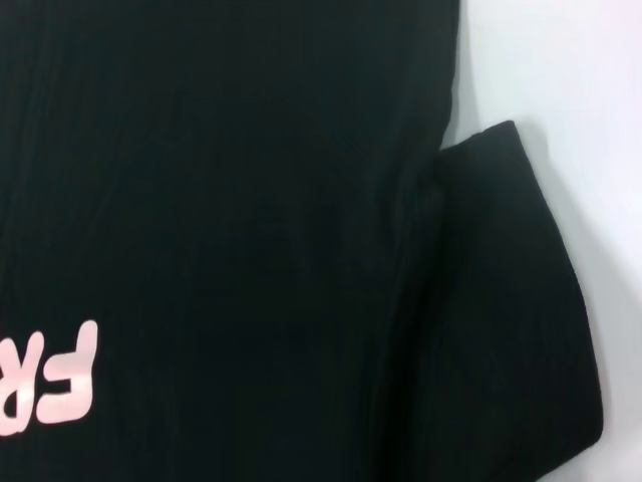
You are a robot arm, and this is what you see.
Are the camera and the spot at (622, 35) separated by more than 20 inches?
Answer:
No
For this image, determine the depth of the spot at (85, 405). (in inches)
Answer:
11.2
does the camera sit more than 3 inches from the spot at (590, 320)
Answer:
Yes
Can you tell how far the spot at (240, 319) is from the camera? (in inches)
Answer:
10.3
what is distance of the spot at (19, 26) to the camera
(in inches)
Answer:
16.8
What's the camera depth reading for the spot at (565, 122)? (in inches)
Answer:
8.9
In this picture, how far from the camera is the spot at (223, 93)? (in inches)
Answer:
12.3
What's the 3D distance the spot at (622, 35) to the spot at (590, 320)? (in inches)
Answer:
4.3
